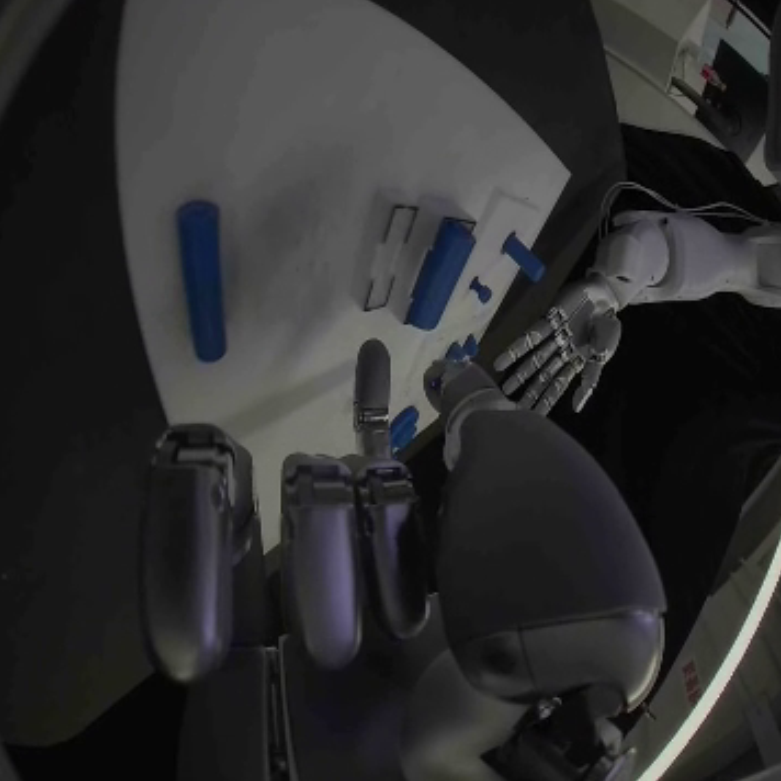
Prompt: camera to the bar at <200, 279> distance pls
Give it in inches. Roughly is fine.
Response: 3

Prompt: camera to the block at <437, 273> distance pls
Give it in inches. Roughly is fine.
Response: 7

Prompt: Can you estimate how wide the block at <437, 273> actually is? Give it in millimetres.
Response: 25

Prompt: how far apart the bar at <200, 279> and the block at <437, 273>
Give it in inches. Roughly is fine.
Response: 5

